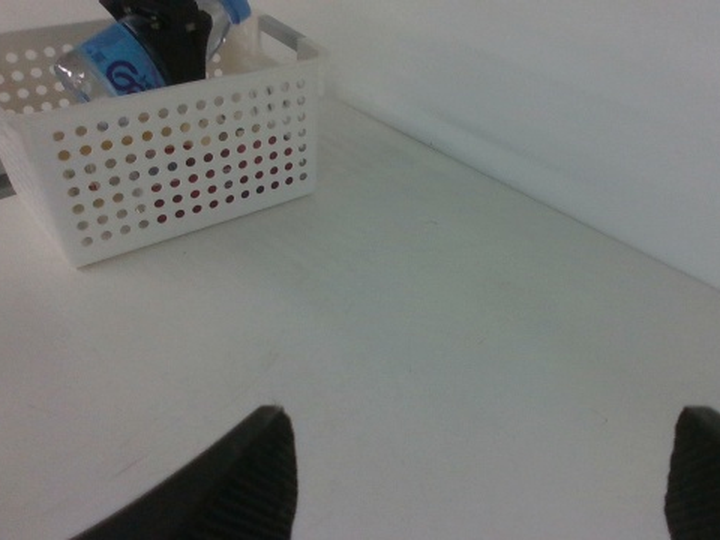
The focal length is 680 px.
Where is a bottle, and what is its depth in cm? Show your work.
Pixel: (129, 59)
Edges: (60, 58), (230, 27)
Span in pixels = √((230 − 60)² + (58 − 27)²) = 173 px
Physical span ≈ 13.8 cm
Distance from the camera = focal length × physical span ÷ span in pixels = 680 × 13.8 ÷ 173 = 54.2 cm
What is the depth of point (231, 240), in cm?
63.2
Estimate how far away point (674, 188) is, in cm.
62.4
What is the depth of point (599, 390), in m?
0.516
